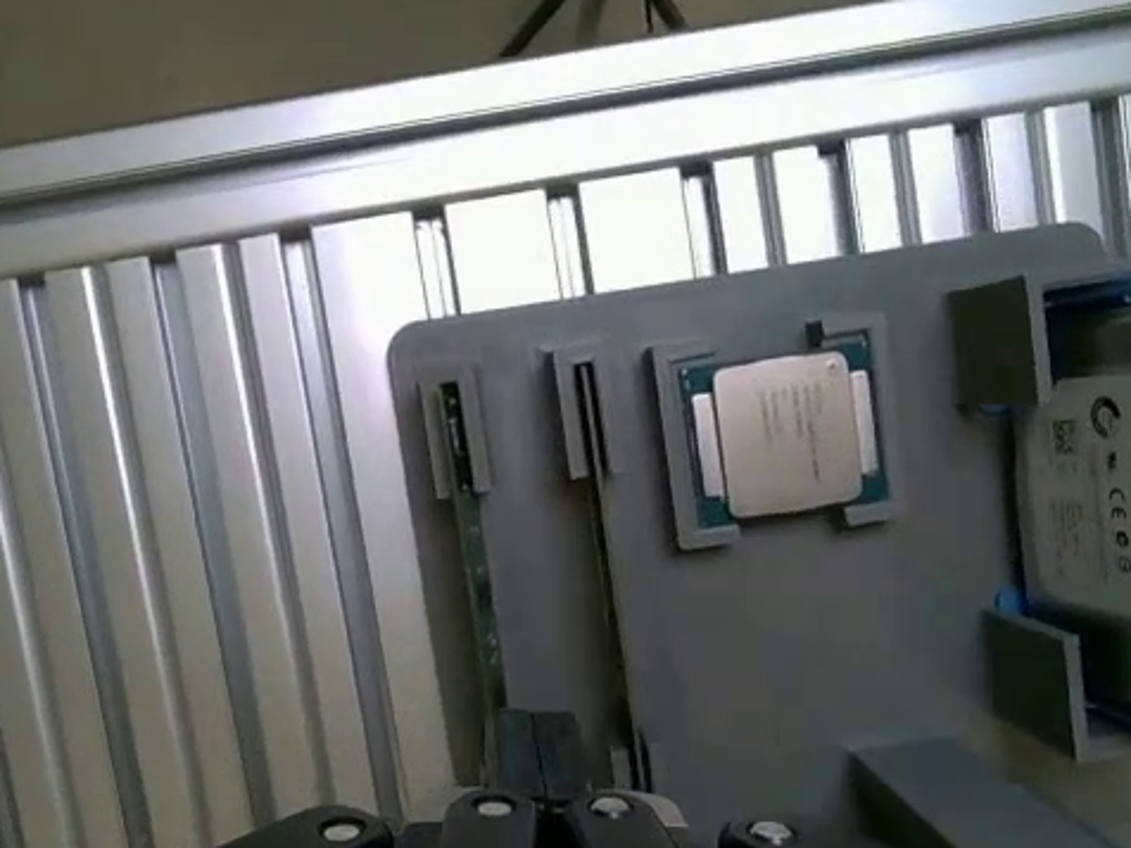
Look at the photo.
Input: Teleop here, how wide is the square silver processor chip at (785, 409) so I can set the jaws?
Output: Looks like 3.7 cm.
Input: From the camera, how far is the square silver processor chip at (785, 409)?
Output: Roughly 25.7 cm.
